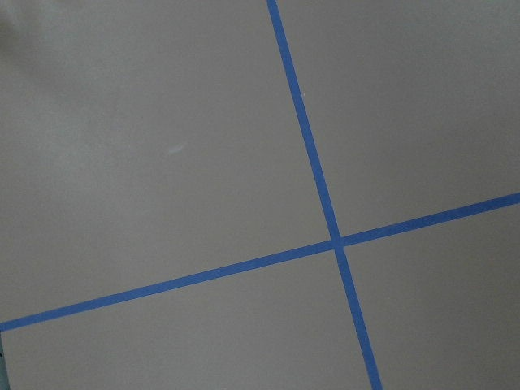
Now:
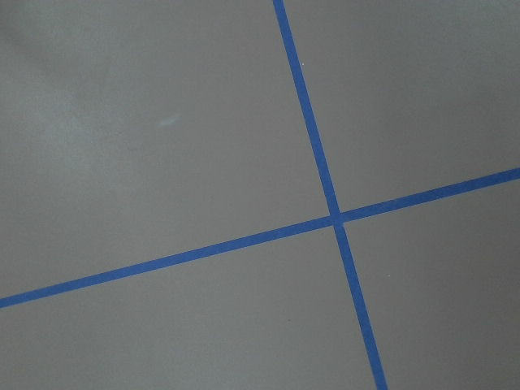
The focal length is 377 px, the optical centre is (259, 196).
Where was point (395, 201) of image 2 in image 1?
[393, 226]
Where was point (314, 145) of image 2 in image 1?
[316, 172]
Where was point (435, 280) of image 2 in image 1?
[433, 302]
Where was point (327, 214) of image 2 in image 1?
[328, 238]
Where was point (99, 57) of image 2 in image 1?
[110, 87]
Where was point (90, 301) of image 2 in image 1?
[102, 321]
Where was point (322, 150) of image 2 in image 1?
[323, 177]
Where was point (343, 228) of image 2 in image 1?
[343, 252]
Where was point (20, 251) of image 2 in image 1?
[35, 273]
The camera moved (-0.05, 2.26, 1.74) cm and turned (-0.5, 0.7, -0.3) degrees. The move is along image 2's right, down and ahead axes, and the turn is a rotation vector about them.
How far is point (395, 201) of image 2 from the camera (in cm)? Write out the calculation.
Same point in image 1: (393, 226)
Lens distortion: small
With the camera's turn undone = (393, 226) rotated by (0.5, -0.7, 0.3) degrees = (388, 223)
Parallax in y = 223 - 201 = 22 px
Pixels from centre = 223 - 196 = 27 px
Depth = (focal length · move down - pixels from centre · move ahead) / parallax = (377 · 2.26 - 27 · 1.74) / 22 = (852.02 - 46.98) / 22 = 805.04 / 22 = 36.6 cm
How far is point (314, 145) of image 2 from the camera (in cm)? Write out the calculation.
Same point in image 1: (316, 172)
Lens distortion: small
With the camera's turn undone = (316, 172) rotated by (0.5, -0.7, 0.3) degrees = (311, 169)
Parallax in y = 169 - 145 = 24 px
Pixels from centre = 169 - 196 = -27 px
Depth = (focal length · move down - pixels from centre · move ahead) / parallax = (377 · 2.26 - (-27) · 1.74) / 24 = (852.02 - (-46.98)) / 24 = 899 / 24 = 37.5 cm
